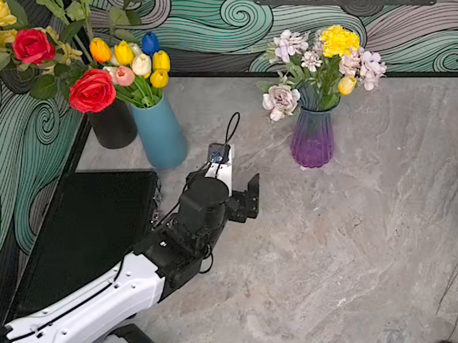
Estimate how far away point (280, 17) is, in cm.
114.4
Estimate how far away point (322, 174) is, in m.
1.03
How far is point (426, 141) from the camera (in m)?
1.09
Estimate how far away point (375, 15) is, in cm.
114.1
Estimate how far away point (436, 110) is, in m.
1.16
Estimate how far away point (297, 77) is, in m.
0.89
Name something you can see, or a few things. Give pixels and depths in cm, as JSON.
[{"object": "teal ceramic vase", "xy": [163, 137], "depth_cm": 95.1}, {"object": "purple glass vase", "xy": [311, 149], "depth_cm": 99.1}, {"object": "black vase", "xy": [119, 128], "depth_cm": 104.4}, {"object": "colourful tulip bunch", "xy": [139, 71], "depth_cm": 77.2}]
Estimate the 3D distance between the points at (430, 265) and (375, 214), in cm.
15.0
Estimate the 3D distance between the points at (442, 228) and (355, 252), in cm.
20.6
